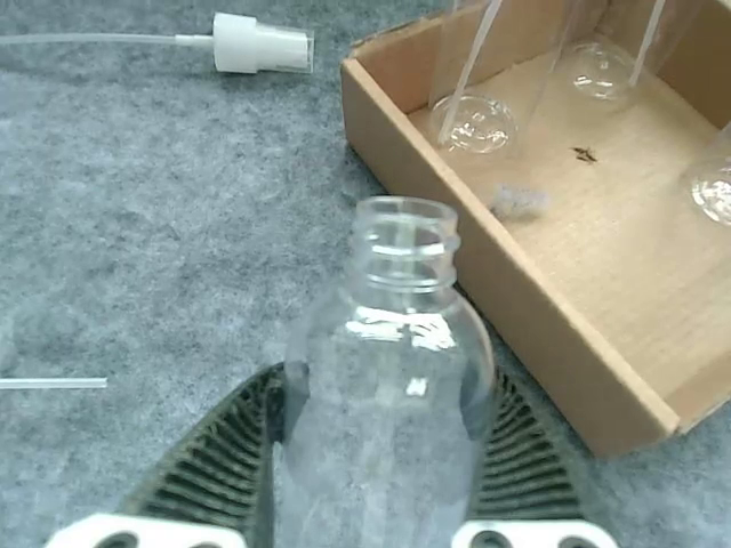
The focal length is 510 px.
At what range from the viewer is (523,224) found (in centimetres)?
20.0

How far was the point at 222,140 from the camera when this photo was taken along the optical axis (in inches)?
8.38

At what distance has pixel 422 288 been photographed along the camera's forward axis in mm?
88

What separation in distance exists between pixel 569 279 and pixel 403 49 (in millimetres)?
105

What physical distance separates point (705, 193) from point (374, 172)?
0.135 m

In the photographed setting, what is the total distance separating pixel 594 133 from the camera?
22.3 cm

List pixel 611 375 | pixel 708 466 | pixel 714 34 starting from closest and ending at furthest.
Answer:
pixel 611 375
pixel 708 466
pixel 714 34

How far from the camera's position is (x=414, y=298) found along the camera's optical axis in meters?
0.088

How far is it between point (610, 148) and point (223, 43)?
167 mm

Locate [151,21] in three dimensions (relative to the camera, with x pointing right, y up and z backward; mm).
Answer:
(-107, 119, -243)

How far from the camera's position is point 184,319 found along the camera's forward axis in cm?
17.7

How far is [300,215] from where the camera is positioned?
198mm

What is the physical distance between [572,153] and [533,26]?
0.060m

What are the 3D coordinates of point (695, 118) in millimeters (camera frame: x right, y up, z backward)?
(141, 70, -230)

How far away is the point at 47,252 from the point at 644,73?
0.840 feet

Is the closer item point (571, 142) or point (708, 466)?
point (708, 466)

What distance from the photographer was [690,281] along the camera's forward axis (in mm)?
192

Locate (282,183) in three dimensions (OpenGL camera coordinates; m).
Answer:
(-0.038, 0.036, -0.205)

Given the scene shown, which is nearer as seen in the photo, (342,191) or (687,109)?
(342,191)

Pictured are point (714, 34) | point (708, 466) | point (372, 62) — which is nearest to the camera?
point (708, 466)

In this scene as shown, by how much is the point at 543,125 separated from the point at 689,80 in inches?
2.78

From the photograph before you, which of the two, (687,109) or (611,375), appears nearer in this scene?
(611,375)

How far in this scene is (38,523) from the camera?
14.7 centimetres
